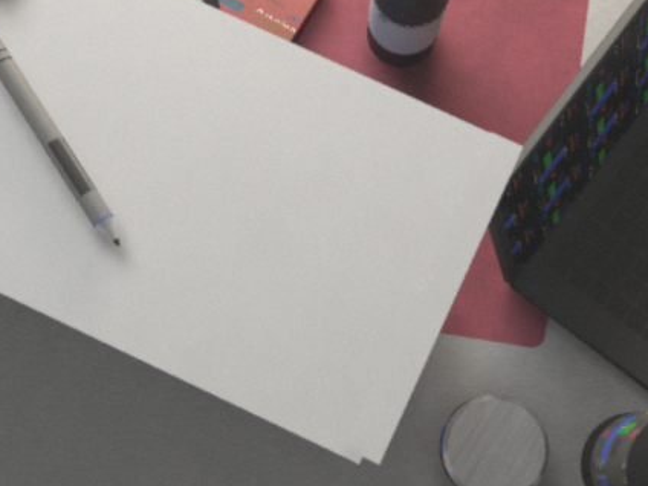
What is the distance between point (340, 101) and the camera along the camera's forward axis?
584 millimetres

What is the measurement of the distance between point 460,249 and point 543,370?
0.519 meters

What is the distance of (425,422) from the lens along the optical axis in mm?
1062

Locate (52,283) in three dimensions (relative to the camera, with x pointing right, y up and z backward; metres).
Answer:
(-0.120, -0.018, -0.571)

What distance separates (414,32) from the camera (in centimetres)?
100.7

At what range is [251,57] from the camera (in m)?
0.586

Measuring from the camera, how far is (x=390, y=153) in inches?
22.86

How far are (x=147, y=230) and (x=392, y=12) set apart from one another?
1.481 feet

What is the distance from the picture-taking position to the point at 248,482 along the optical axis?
1.054m

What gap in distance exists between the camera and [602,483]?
982 mm

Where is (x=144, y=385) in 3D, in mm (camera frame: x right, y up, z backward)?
(-148, -118, -1065)

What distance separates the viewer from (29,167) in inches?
22.77

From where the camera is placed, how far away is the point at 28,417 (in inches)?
41.74

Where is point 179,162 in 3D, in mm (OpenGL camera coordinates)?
(-65, 36, -579)
